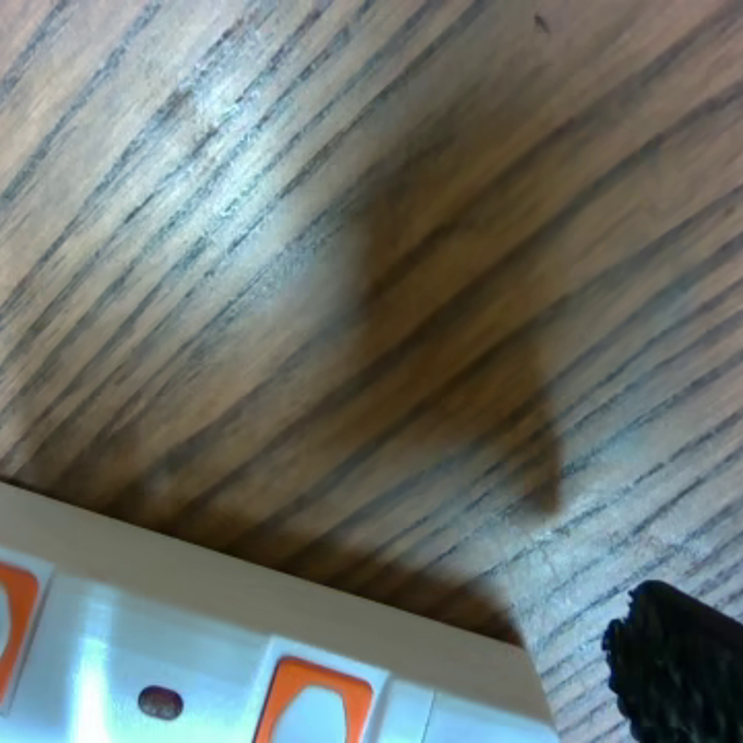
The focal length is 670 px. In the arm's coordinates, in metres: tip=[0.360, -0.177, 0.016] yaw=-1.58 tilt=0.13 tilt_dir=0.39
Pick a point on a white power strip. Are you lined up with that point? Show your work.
White power strip: pixel (166, 642)
Going straight down, the gripper lands at: (310, 527)
Gap right in the picture: about -0.021 m
Gap up in the picture: about -0.007 m
Picture right, in the arm's axes = (cos(yaw), sin(yaw)) = (cos(-1.58), sin(-1.58)) = (-0.009, -1.000)
Picture up, in the arm's axes = (-sin(yaw), cos(yaw)) = (1.000, -0.009)
Move = gap right * picture right + gap up * picture up = -0.021 * (-0.009, -1.000) + (-0.007) * (1.000, -0.009) = (-0.007, 0.021) m
Goal = tip + move = (0.360, -0.177) + (-0.007, 0.021) = (0.353, -0.156) m
Length of the move = sqrt((-0.007)^2 + 0.021^2) = 0.022 m
Lined up (within 0.02 m)? 0.022 >= 0.02, so no
